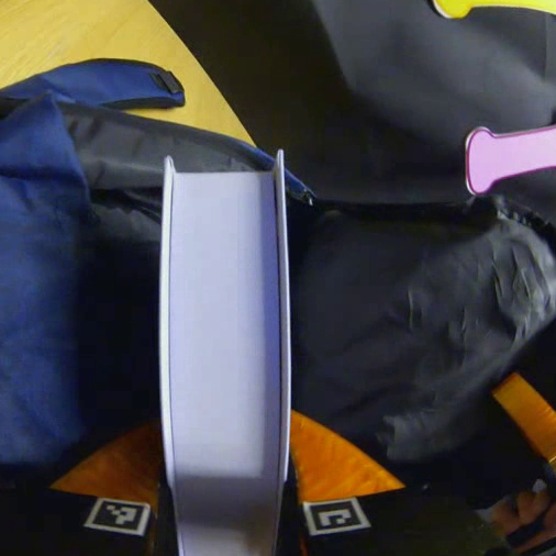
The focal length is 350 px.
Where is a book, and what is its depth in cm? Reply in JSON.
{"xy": [225, 358], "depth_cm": 10.4}
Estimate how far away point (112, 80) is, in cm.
21.9
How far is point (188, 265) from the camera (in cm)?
10.9
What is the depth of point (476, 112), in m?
0.383
